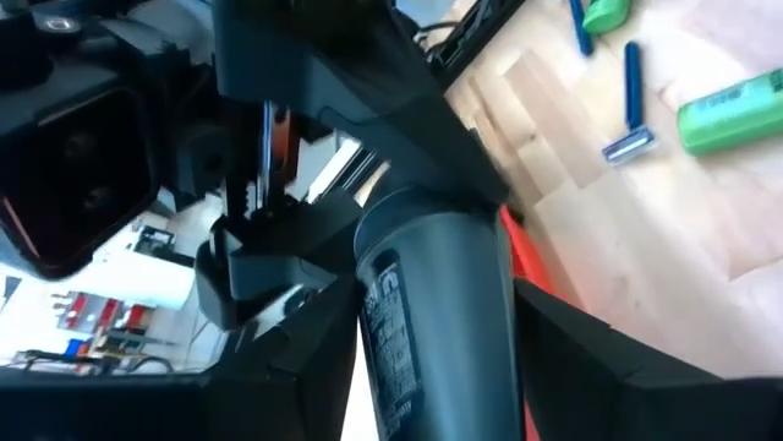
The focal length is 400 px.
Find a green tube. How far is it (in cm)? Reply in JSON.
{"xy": [729, 118], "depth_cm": 24.4}
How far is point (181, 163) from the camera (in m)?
0.127
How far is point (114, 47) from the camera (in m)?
0.110
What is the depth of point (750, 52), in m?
0.272
